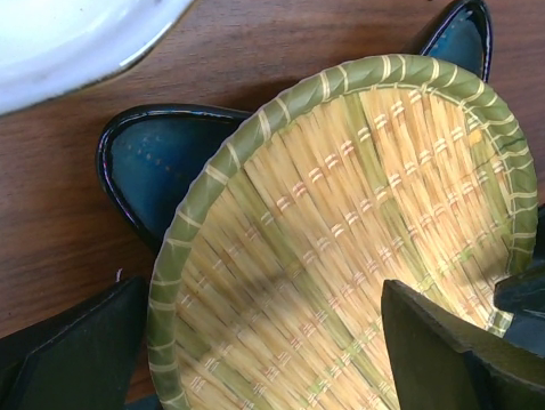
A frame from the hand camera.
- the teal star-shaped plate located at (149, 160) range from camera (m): 0.134
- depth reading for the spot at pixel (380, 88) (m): 0.153
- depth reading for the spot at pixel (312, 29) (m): 0.181
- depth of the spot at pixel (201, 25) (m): 0.163
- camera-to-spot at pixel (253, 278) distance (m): 0.159
